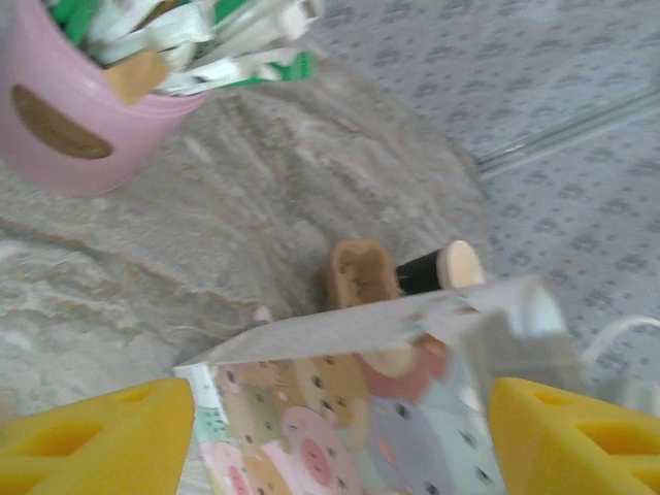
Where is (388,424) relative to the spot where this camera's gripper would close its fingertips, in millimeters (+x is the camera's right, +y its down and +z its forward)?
(23, 46, 92)

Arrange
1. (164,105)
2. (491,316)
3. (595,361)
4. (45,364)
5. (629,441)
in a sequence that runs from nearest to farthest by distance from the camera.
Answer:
(629,441) < (491,316) < (164,105) < (45,364) < (595,361)

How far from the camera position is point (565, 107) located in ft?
2.669

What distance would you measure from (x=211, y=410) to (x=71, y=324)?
0.398ft

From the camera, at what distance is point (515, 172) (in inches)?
37.28

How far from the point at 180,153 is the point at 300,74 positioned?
226 millimetres

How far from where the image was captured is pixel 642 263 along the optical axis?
73.3 cm

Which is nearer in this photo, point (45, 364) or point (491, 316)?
point (491, 316)

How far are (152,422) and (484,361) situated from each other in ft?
0.424

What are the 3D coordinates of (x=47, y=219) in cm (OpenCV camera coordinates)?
(-21.4, -2.2, 29.9)

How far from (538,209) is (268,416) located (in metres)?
0.824

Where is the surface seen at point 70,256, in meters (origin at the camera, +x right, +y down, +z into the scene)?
(-0.200, 0.006, 0.303)

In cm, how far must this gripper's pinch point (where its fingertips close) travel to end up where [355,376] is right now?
10.6

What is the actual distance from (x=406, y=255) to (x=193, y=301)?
360mm

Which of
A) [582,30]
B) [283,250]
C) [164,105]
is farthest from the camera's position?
[582,30]

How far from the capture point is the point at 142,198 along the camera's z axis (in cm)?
35.4

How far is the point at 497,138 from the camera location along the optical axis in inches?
35.97

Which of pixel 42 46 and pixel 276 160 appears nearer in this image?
pixel 42 46

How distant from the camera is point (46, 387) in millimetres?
273

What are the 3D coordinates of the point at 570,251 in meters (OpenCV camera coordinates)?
(0.484, 0.006, 0.825)

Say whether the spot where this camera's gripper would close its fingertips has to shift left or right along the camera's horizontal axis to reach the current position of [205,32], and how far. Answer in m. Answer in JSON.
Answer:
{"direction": "left", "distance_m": 0.055}

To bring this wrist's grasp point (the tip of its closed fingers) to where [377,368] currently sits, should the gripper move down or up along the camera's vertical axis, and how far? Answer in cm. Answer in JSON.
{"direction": "down", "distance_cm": 2.0}

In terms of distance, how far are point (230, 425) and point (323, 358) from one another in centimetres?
13.2

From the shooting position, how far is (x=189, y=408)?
0.092m

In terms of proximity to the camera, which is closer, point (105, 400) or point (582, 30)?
point (105, 400)

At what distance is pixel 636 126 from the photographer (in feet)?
2.571

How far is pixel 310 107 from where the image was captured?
55.5cm
